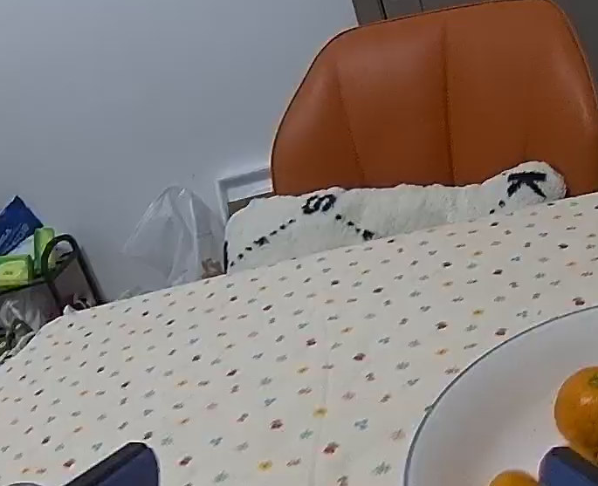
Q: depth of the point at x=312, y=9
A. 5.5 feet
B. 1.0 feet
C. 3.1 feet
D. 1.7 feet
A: A
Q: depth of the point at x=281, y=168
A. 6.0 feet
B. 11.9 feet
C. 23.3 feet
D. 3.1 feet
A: D
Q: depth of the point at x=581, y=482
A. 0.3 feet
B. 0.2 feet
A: A
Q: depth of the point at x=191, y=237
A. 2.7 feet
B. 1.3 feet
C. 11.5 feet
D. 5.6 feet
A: D
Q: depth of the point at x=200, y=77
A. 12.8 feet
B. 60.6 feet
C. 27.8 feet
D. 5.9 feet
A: D
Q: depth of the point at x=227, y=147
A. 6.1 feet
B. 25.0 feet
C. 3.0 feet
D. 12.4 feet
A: A
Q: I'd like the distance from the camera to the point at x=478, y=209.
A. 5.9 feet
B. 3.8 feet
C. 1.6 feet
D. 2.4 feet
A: D
